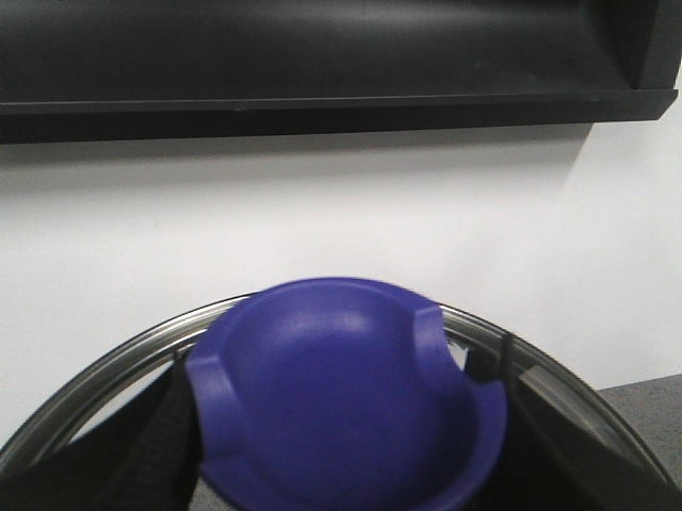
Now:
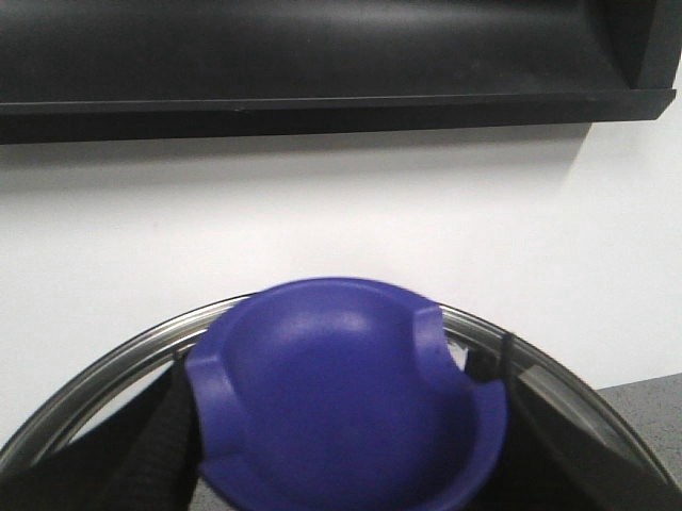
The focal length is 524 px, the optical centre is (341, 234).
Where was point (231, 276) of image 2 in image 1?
[232, 276]
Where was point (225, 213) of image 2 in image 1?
[226, 213]
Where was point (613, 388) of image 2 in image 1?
[614, 388]
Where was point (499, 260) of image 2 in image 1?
[500, 260]
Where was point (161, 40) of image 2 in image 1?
[162, 40]
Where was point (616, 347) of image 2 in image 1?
[617, 347]
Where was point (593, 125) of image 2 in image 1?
[594, 125]
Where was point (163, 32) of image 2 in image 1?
[164, 32]
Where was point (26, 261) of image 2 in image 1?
[26, 261]
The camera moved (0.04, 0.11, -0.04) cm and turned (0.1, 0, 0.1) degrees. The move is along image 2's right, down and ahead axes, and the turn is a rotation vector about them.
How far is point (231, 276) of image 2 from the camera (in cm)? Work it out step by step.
In image 1: (232, 276)
Lens distortion: small
Corrected for the turn = (232, 276) rotated by (-0.1, 0, -0.1) degrees = (232, 277)
Shift in x = 232 − 231 = 1 px, too small to triangulate
Depth ≈ 41.5 cm
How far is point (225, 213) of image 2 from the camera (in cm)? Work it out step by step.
In image 1: (226, 213)
Lens distortion: small
Corrected for the turn = (226, 213) rotated by (-0.1, 0, -0.1) degrees = (226, 214)
Shift in x = 226 − 225 = 1 px, too small to triangulate
Depth ≈ 39.9 cm
